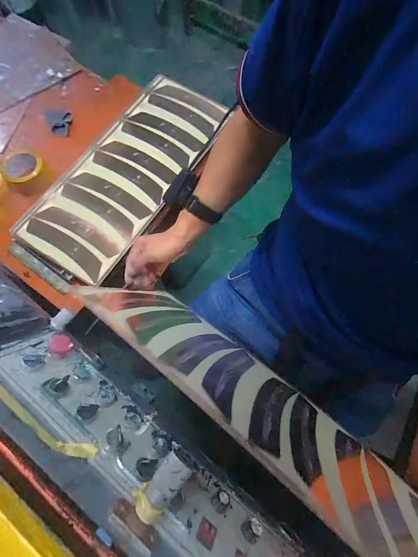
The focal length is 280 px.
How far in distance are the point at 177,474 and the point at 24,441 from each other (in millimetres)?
181

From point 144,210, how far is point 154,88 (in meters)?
0.402

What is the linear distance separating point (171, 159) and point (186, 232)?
1.194 feet

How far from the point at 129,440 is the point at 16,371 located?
198 mm

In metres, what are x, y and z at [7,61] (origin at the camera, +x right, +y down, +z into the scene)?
(-0.637, -0.687, 0.904)

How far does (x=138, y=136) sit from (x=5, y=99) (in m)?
0.475

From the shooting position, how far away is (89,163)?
2.470ft

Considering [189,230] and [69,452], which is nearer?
[69,452]

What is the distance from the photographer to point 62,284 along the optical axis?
26.73 inches

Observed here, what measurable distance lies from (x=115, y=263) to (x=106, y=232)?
8.1 cm

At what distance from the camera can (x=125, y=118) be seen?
2.616 feet

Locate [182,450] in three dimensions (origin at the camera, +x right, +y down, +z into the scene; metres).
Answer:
(-0.043, 0.285, 0.451)

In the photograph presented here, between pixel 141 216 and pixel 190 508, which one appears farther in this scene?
pixel 141 216

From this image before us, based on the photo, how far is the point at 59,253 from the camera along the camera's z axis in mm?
671

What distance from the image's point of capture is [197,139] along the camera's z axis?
0.779 meters

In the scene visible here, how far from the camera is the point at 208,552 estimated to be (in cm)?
34.3

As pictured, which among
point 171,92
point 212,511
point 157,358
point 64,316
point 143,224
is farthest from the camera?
point 171,92

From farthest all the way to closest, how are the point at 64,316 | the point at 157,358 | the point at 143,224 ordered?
the point at 143,224, the point at 64,316, the point at 157,358

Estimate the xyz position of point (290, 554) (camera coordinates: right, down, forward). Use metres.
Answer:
(0.123, 0.416, 0.402)

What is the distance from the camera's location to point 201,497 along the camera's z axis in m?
0.405

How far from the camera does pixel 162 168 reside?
29.35 inches

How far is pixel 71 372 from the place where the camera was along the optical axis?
460 millimetres
